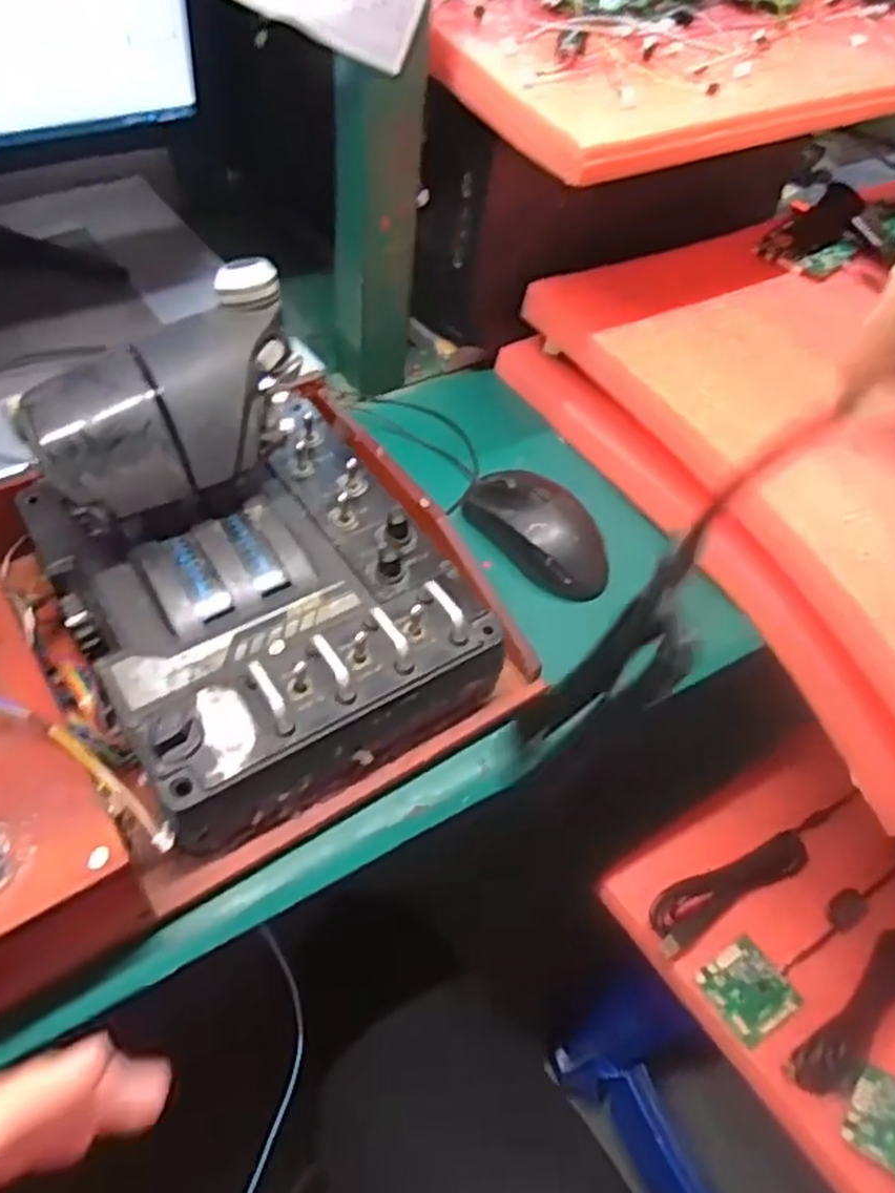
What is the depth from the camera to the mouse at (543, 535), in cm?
53.0
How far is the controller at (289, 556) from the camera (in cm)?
41.7
